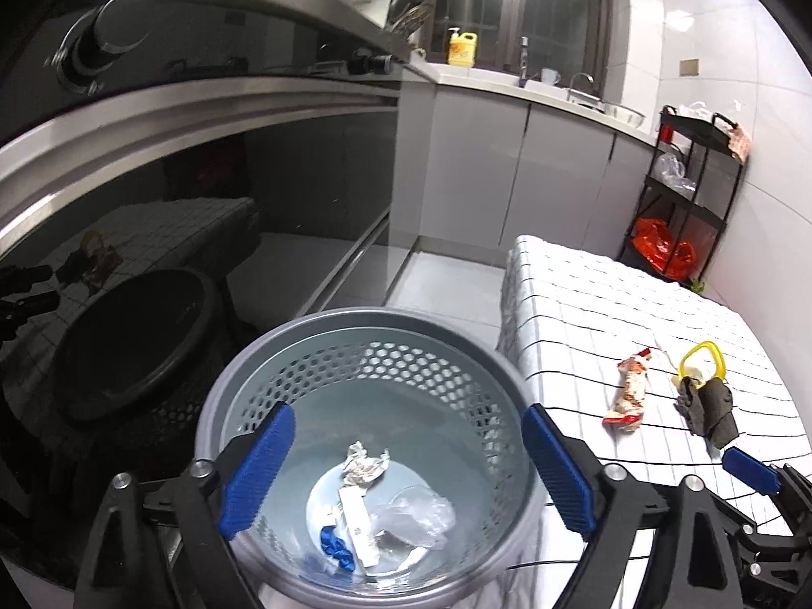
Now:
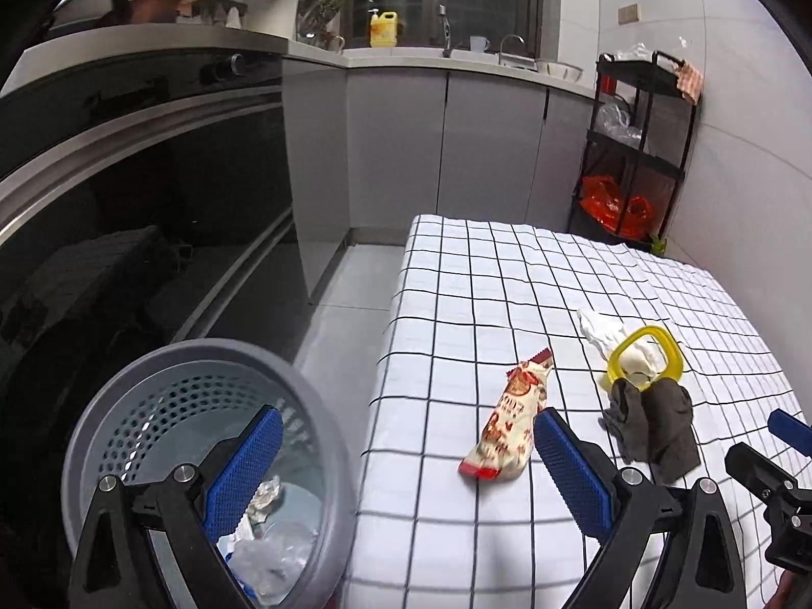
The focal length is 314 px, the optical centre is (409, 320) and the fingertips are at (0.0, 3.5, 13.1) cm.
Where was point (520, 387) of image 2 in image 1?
[637, 369]
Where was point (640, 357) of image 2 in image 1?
[696, 366]
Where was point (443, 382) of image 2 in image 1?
[580, 365]
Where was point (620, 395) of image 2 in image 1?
[686, 388]
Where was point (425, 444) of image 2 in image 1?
[579, 405]
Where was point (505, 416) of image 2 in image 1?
[632, 385]
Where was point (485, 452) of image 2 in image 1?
[623, 408]
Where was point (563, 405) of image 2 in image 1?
[651, 391]
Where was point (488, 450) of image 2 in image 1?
[626, 406]
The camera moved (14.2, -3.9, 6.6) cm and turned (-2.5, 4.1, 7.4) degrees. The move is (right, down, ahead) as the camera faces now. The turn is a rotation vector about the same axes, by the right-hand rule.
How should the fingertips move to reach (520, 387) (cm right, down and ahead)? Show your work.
Match in image 1: (637, 369)
Lens distortion: too large to triangulate
Estimated depth ≈ 21.1 cm
Right of the camera ≈ 7.9 cm
Down from the camera ≈ 4.8 cm
From the fingertips = (right, down, depth) - fingertips = (7.9, 4.8, 21.1) - (0.0, 3.5, 13.1) = (7.9, 1.3, 8.0) cm
Would closing now pinch that exact spot? no
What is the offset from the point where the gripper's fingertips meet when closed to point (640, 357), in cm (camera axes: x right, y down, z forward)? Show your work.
Match in image 1: (696, 366)
Lens distortion: too large to triangulate
Estimated depth ≈ 25.3 cm
Right of the camera ≈ 23.3 cm
Down from the camera ≈ 3.8 cm
From the fingertips = (right, down, depth) - fingertips = (23.3, 3.8, 25.3) - (0.0, 3.5, 13.1) = (23.3, 0.3, 12.2) cm
Would closing now pinch that exact spot? no
